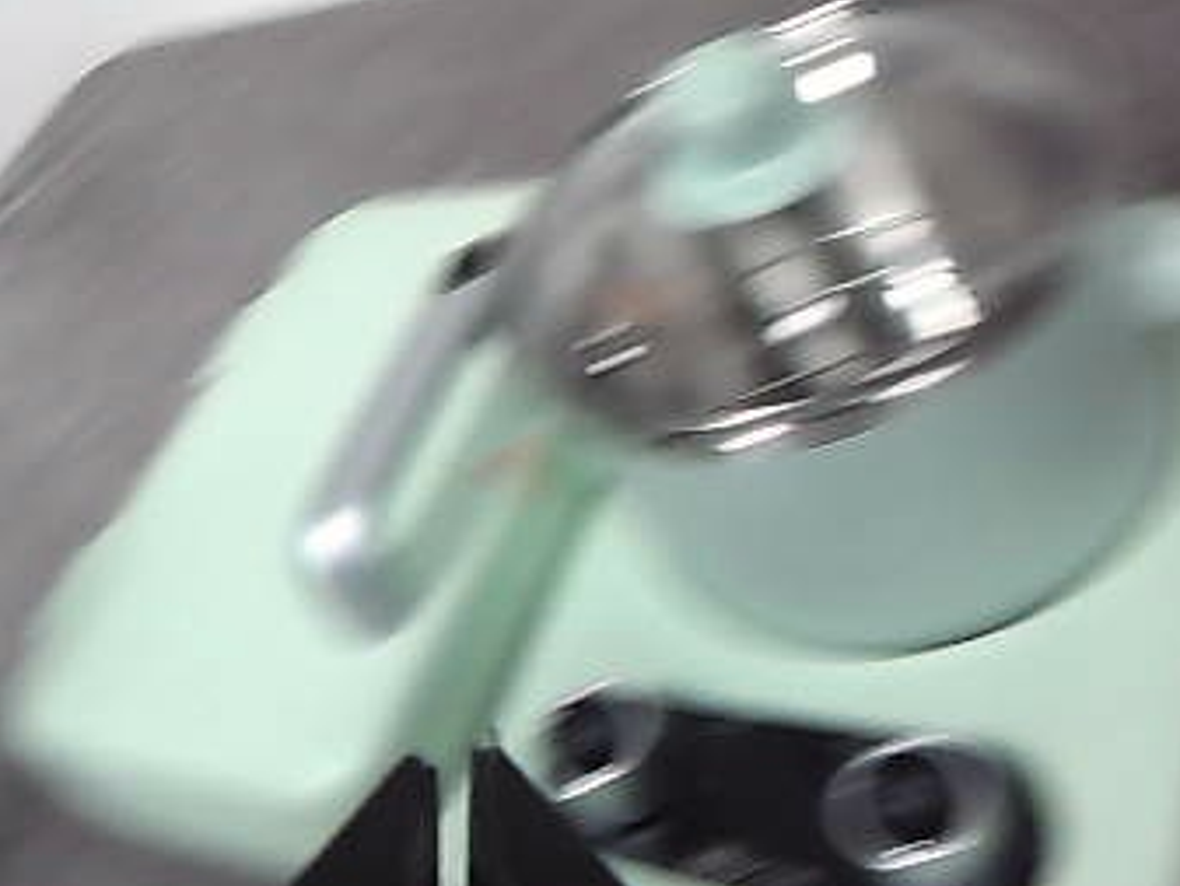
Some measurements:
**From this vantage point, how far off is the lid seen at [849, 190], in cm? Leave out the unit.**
36.7

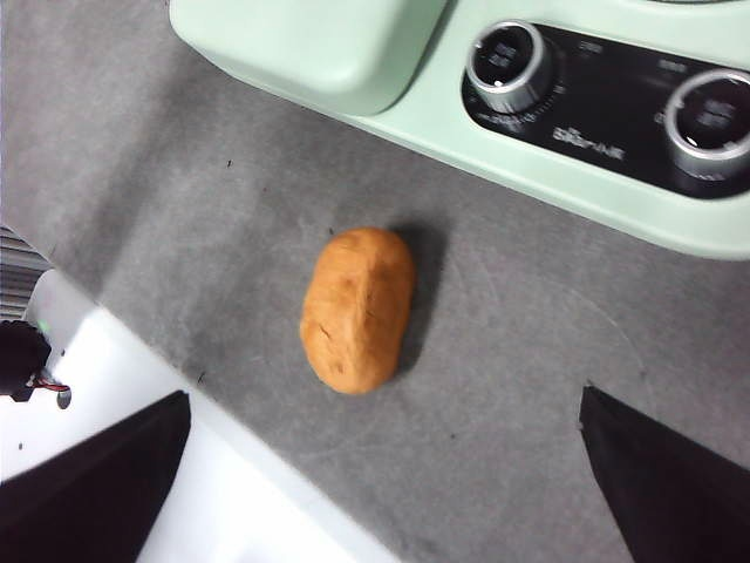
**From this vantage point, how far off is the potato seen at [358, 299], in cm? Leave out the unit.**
27.3

